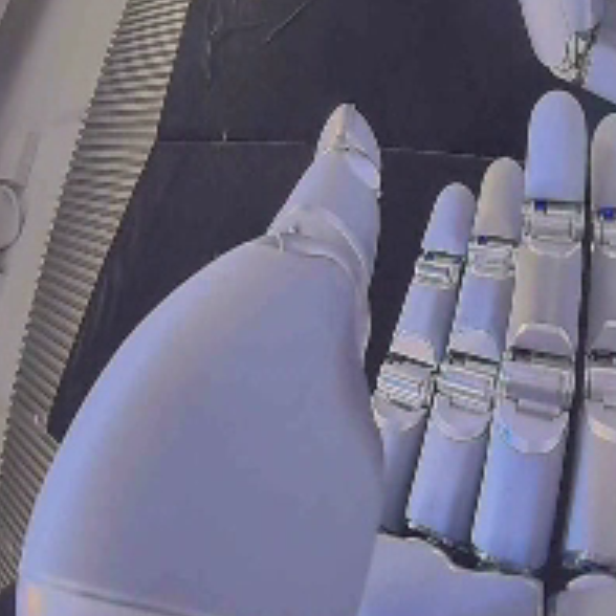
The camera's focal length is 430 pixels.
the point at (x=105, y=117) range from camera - 1282 mm
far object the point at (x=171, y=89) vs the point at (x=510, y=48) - The point at (x=171, y=89)
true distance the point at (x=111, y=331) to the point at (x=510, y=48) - 1071 mm
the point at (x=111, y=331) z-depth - 1061 mm
